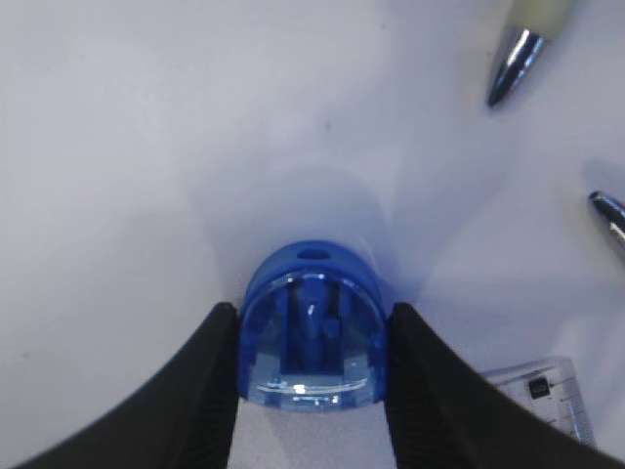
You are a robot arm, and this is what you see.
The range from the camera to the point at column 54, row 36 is 11 centimeters.
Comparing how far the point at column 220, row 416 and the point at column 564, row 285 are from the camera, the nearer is the point at column 220, row 416.
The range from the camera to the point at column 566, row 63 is 11 centimeters.
